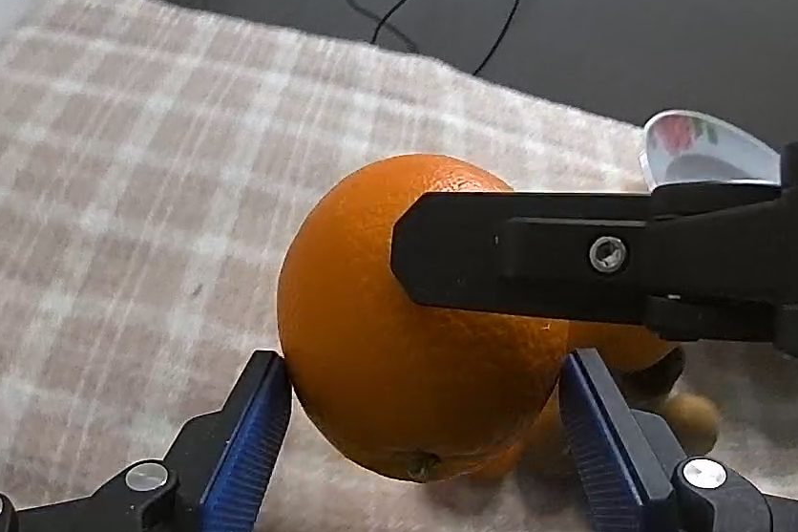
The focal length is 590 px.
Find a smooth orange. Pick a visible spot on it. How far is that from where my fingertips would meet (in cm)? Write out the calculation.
Where the fingertips would meet: pixel (426, 362), depth ≈ 13.1 cm
Smooth orange: pixel (413, 391), depth ≈ 9.9 cm
Ahead = object depth − fingertip depth = 9.9 − 13.1 = -3.2 cm
Right of the fingertips ≈ -0.2 cm
Down from the fingertips ≈ -0.3 cm
Distance = √(ahead² + right² + down²) = √((-3.2)² + (-0.2)² + (-0.3)²) = 3.2 cm
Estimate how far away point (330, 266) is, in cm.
11.0
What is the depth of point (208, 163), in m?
0.242
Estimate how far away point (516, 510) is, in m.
0.175
